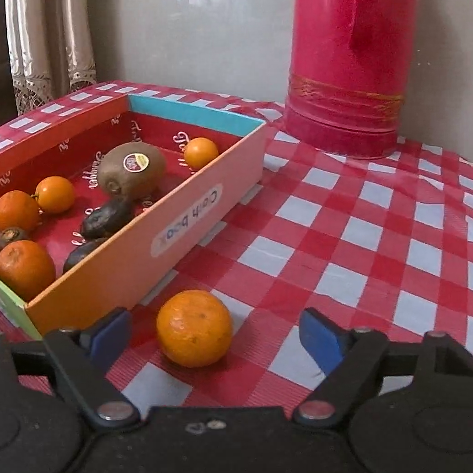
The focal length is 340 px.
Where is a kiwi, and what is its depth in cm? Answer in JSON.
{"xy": [130, 173], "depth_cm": 25.3}
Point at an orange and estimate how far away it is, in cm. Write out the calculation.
Location: (194, 321)
Edges: (188, 290), (200, 366)
Apparent span = √((200 − 188)² + (366 − 290)²) = 77 px
Actual span ≈ 3.8 cm
Distance from the camera = focal length × actual span / apparent span = 340 × 3.8 / 77 = 16.8 cm
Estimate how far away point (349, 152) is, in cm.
35.2
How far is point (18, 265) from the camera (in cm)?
17.6
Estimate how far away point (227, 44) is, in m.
0.51
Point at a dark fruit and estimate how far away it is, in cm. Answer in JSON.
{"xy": [11, 234], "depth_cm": 20.6}
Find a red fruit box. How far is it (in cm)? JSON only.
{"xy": [128, 266], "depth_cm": 17.7}
